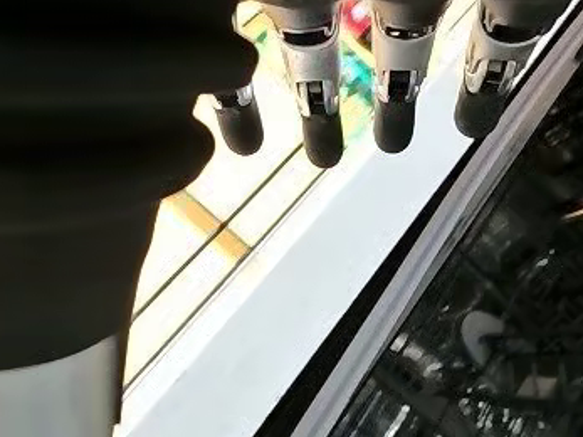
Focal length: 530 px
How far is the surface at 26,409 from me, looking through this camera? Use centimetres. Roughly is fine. 6
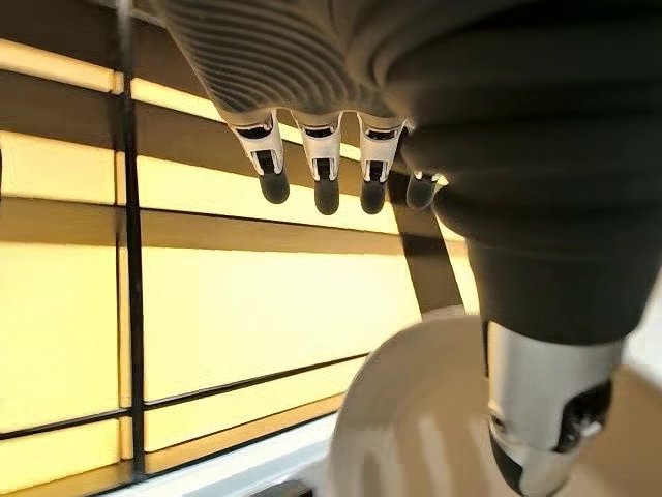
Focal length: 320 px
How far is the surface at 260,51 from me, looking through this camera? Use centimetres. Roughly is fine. 7
